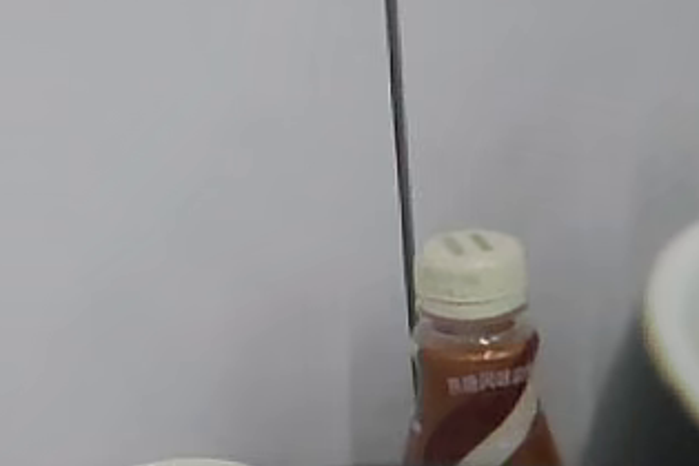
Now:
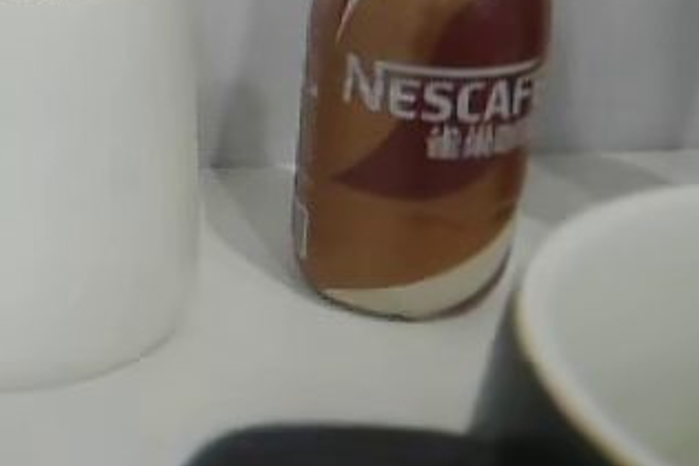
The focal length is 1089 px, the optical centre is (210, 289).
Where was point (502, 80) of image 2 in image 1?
out of view
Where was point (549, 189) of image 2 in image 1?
out of view
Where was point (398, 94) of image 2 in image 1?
out of view
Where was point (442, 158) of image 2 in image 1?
out of view
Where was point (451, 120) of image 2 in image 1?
out of view
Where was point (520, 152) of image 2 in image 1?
out of view
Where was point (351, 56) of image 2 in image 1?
out of view
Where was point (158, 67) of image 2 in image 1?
out of view
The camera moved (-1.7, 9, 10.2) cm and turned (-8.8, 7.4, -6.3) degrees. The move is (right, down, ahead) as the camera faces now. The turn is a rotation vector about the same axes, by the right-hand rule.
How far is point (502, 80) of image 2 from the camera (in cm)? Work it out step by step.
In image 1: out of view, so can't triangulate
Depth by eye ≈ 24.7 cm
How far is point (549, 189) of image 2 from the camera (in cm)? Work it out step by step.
In image 1: out of view, so can't triangulate
Depth by eye ≈ 35.6 cm
